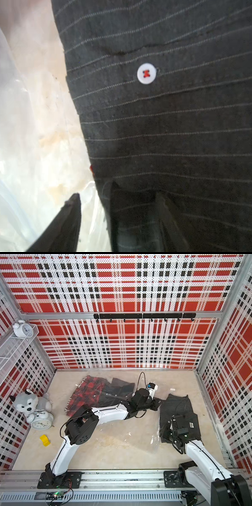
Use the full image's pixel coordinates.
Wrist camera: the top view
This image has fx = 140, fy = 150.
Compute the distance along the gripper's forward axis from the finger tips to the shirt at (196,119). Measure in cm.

Roughly 2.4 cm.

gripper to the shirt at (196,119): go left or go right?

Right.

